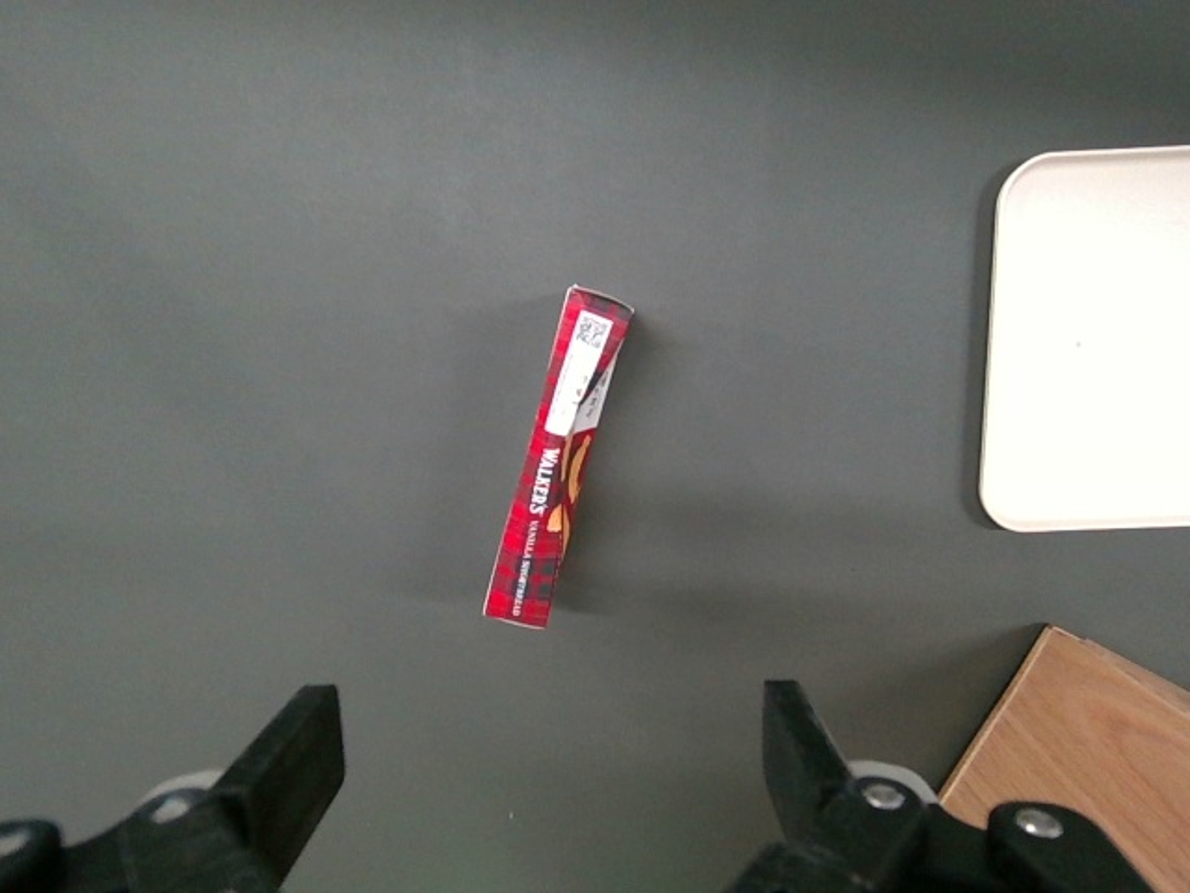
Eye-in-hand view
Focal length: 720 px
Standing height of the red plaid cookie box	0.105 meters.
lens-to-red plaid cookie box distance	0.423 meters.
